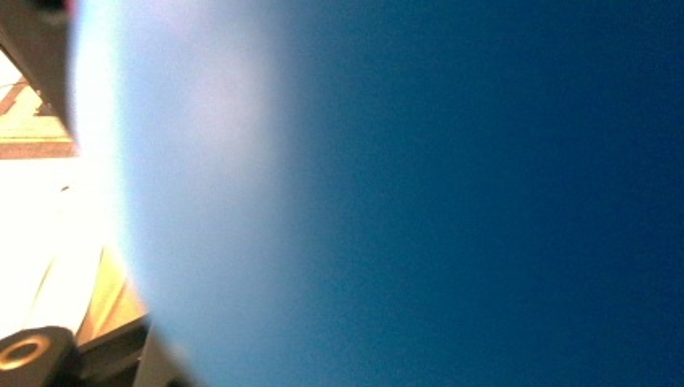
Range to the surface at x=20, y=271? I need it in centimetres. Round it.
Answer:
35 cm
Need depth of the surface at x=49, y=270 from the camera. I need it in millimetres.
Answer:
352 mm
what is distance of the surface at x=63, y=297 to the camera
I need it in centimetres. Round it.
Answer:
34 cm
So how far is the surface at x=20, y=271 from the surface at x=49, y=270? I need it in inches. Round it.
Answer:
1 in
